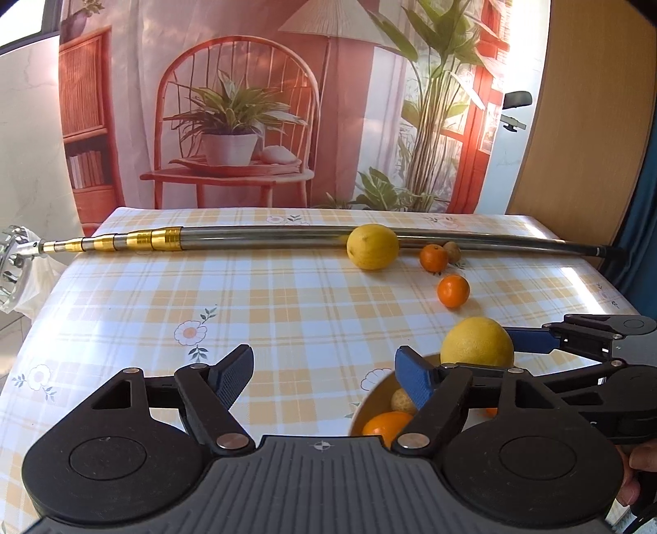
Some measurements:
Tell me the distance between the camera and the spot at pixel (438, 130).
69.9 centimetres

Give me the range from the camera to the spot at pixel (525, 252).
45.2 centimetres

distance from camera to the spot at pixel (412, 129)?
69.8 centimetres

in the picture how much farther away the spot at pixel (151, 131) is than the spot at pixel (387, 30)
9.1 centimetres

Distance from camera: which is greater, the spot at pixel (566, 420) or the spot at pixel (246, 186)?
the spot at pixel (246, 186)

